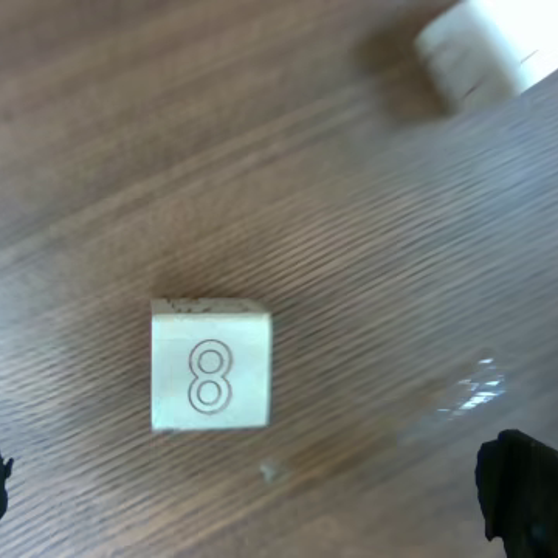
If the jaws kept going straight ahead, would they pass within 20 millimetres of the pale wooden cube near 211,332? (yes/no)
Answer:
Yes
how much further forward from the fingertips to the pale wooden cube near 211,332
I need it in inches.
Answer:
1.5 inches
